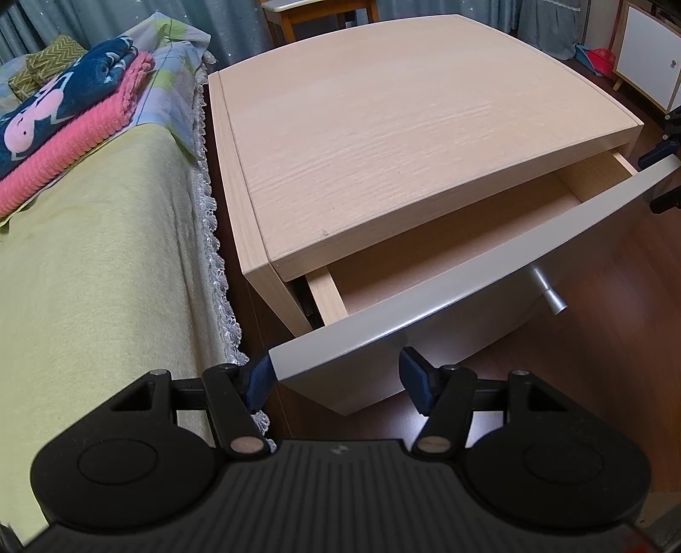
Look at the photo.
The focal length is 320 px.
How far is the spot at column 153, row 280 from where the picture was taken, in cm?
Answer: 29.3
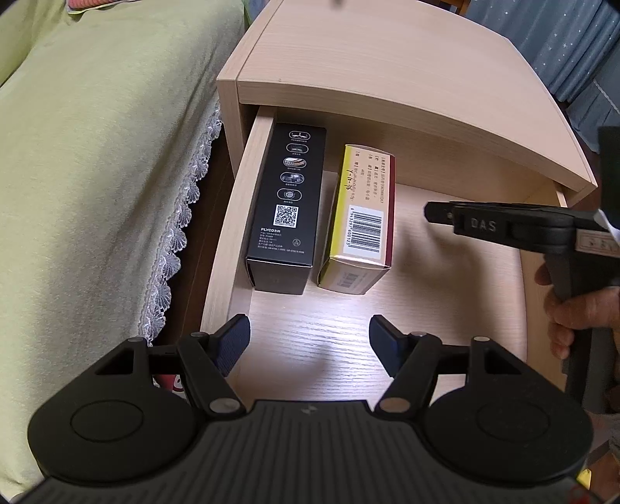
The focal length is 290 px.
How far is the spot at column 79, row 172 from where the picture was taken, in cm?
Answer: 22.4
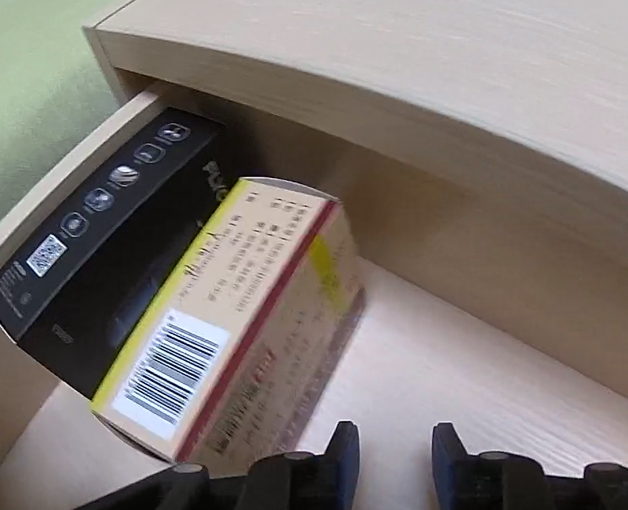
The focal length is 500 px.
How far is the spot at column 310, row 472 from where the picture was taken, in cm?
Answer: 9.2
